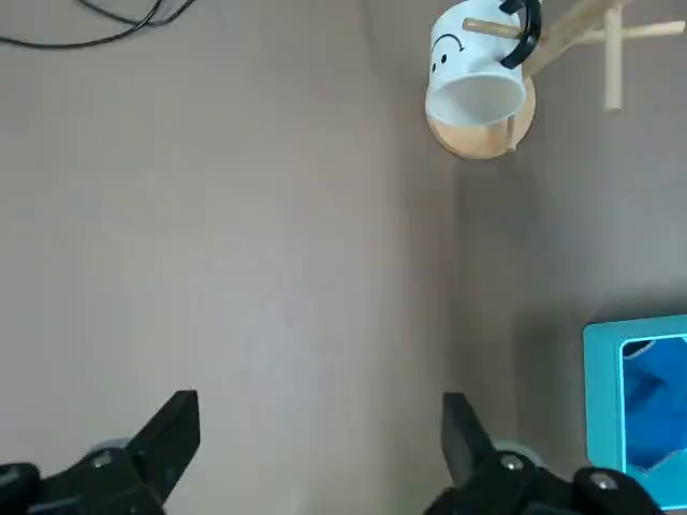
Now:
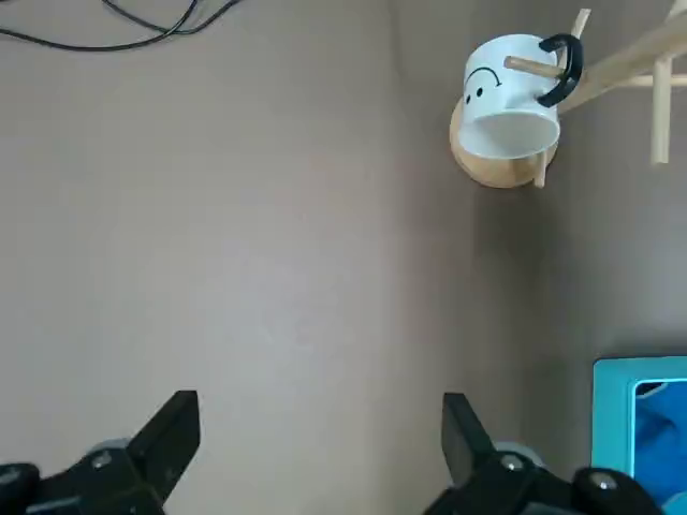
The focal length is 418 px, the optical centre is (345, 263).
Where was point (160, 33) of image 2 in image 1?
[132, 26]
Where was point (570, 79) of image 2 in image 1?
[530, 39]
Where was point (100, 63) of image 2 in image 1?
[74, 60]
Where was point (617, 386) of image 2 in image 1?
[606, 348]
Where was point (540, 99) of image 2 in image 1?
[502, 60]
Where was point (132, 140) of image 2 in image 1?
[111, 134]
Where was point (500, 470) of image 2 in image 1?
on the gripper
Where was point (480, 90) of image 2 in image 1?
[444, 57]
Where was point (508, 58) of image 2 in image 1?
[465, 20]
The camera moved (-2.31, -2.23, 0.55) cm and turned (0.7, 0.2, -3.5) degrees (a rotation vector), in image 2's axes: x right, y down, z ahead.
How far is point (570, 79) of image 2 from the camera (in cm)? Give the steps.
Same point in image 1: (530, 39)
Lens distortion: small
With the camera's turn undone = (530, 39) rotated by (-0.7, -0.2, 3.5) degrees = (540, 57)
Disparity in x = 540 - 570 = -30 px
Pixels from centre = 540 - 345 = 195 px
Depth = (focal length * move right - pixels from centre * move ahead) / disparity = (418 * (-2.31) - 195 * 0.55) / (-30) = (-965.58 - 107.25) / (-30) = -1072.83 / (-30) = 35.8 cm
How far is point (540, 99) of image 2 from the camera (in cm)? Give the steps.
Same point in image 1: (502, 60)
Lens distortion: small
With the camera's turn undone = (502, 60) rotated by (-0.7, -0.2, 3.5) degrees = (511, 76)
Disparity in x = 511 - 540 = -29 px
Pixels from centre = 511 - 345 = 166 px
Depth = (focal length * move right - pixels from centre * move ahead) / disparity = (418 * (-2.31) - 166 * 0.55) / (-29) = (-965.58 - 91.3) / (-29) = -1056.88 / (-29) = 36.4 cm
